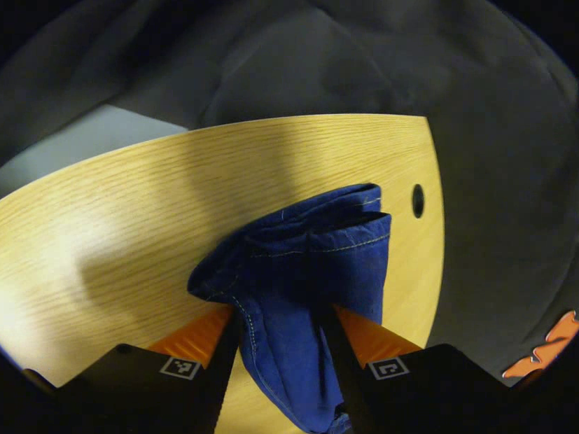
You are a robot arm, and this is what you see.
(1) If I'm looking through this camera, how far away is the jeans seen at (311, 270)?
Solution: That's 15.9 cm.
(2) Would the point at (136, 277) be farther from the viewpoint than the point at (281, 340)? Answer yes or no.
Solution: No.
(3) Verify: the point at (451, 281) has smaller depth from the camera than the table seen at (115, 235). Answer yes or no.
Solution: No.
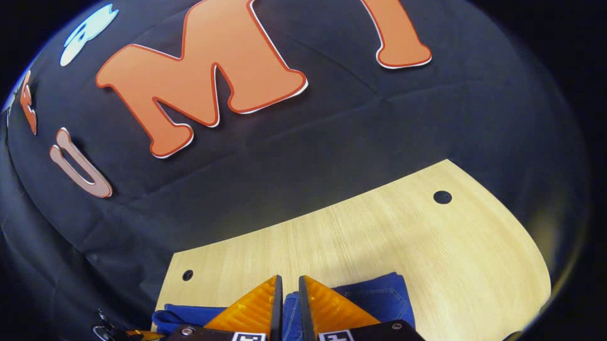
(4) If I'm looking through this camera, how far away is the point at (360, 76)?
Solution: That's 35.1 cm.
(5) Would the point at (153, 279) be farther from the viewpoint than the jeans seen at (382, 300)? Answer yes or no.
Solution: Yes.
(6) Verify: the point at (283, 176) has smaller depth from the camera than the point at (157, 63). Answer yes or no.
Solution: No.
